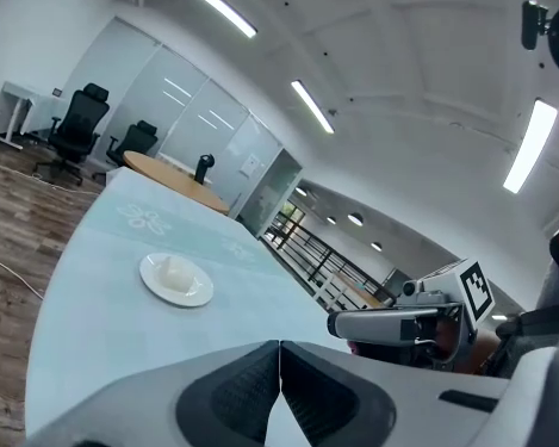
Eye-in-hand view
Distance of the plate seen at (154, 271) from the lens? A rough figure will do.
approximately 0.3 meters

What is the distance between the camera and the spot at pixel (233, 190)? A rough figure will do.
approximately 3.9 meters

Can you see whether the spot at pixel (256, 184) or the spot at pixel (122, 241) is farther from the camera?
the spot at pixel (256, 184)

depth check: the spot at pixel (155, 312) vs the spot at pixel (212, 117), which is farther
the spot at pixel (212, 117)

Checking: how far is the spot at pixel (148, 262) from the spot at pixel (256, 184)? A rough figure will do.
approximately 4.0 meters

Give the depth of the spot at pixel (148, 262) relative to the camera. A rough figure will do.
approximately 0.3 meters

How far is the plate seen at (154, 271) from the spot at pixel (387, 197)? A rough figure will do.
approximately 3.8 meters

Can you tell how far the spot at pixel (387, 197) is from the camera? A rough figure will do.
approximately 3.3 meters

